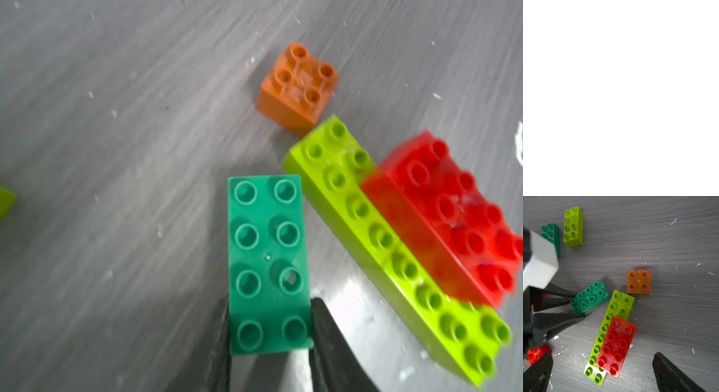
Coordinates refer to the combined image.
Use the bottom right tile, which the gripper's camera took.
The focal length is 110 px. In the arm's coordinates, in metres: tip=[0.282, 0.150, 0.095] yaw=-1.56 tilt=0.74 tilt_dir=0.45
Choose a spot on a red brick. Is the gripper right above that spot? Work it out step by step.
Red brick: pixel (616, 345)
Where the gripper would land: (617, 346)
Error right in the image ≈ -0.001 m
Error up in the image ≈ 0.001 m
Image right, in the arm's axes = (cos(yaw), sin(yaw)) = (cos(-1.56), sin(-1.56)) = (0.011, -1.000)
Image up, in the arm's axes = (-sin(yaw), cos(yaw)) = (1.000, 0.011)
Move = error right × image right + error up × image up = -0.001 × (0.011, -1.000) + 0.001 × (1.000, 0.011) = (0.001, 0.001) m
New position = tip + move = (0.282, 0.150) + (0.001, 0.001) = (0.283, 0.151) m
Distance to move = √(0.001² + 0.001²) = 0.001 m
Lined up (within 0.02 m)? 0.001 < 0.02, so yes
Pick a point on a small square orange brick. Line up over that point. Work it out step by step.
Small square orange brick: pixel (639, 282)
Where the gripper would land: (617, 346)
Error right in the image ≈ 0.028 m
Error up in the image ≈ 0.079 m
Image right, in the arm's axes = (cos(yaw), sin(yaw)) = (cos(-1.56), sin(-1.56)) = (0.011, -1.000)
Image up, in the arm's axes = (-sin(yaw), cos(yaw)) = (1.000, 0.011)
Move = error right × image right + error up × image up = 0.028 × (0.011, -1.000) + 0.079 × (1.000, 0.011) = (0.079, -0.027) m
New position = tip + move = (0.282, 0.150) + (0.079, -0.027) = (0.361, 0.123) m
Distance to move = √(0.079² + (-0.027)²) = 0.083 m
Lined up before moving (within 0.02 m)? 0.083 ≥ 0.02, so no
